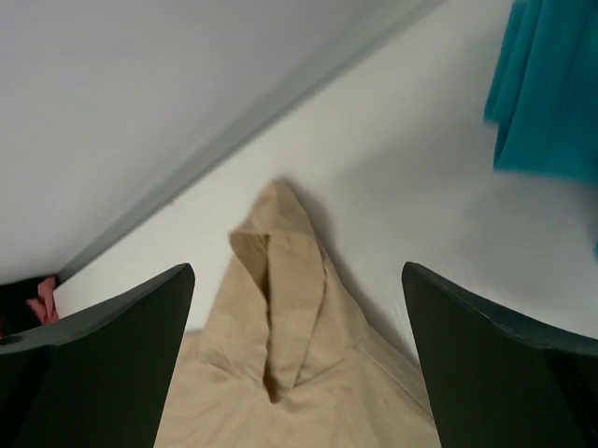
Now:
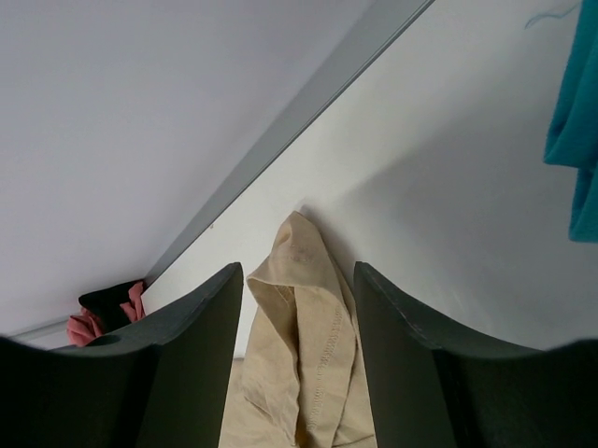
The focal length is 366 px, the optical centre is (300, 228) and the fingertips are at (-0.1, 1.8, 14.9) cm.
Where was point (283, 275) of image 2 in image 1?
[269, 226]
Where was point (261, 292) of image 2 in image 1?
[240, 248]
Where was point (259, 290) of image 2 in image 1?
[238, 247]
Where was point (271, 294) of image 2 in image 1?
[249, 250]
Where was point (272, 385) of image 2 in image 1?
[236, 341]
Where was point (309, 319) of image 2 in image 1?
[281, 272]
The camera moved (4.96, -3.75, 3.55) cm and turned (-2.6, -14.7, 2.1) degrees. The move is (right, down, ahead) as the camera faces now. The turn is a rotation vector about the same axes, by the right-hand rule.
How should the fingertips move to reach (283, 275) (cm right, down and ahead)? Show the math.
In image 1: (269, 226)
Lens distortion: small
Corrected for the turn = (269, 226) rotated by (2.6, 14.7, -2.1) degrees = (363, 209)
Shift in x = 363 - 283 = 80 px
Pixels from centre = 363 - 300 = 63 px
Depth = (focal length × move right - pixels from centre × move ahead) / shift = (366 × 4.96 - 63 × 3.55) / 80 = (1815.36 - 223.65) / 80 = 1591.71 / 80 = 19.9 cm
Right of the camera = (x - centre x) × depth / focal length = (283 - 300) × 19.9 / 366 = -0.9 cm
Down from the camera = (y - centre y) × depth / focal length = (275 - 228) × 19.9 / 366 = 2.6 cm
From the fingertips = (right, down, depth) - fingertips = (-0.9, 2.6, 19.9) - (-0.1, 1.8, 14.9) = (-0.8, 0.8, 5.0) cm
Between the fingers? no
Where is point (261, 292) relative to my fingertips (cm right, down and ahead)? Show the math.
In image 1: (240, 248)
Lens distortion: small
Corrected for the turn = (240, 248) rotated by (2.6, 14.7, -2.1) degrees = (335, 232)
Shift in x = 335 - 261 = 74 px
Pixels from centre = 335 - 300 = 35 px
Depth = (focal length × move right - pixels from centre × move ahead) / shift = (366 × 4.96 - 35 × 3.55) / 74 = (1815.36 - 124.25) / 74 = 1691.11 / 74 = 22.9 cm
Right of the camera = (x - centre x) × depth / focal length = (261 - 300) × 22.9 / 366 = -2.4 cm
Down from the camera = (y - centre y) × depth / focal length = (292 - 228) × 22.9 / 366 = 4.0 cm
From the fingertips = (right, down, depth) - fingertips = (-2.4, 4.0, 22.9) - (-0.1, 1.8, 14.9) = (-2.3, 2.2, 8.0) cm
Between the fingers? no
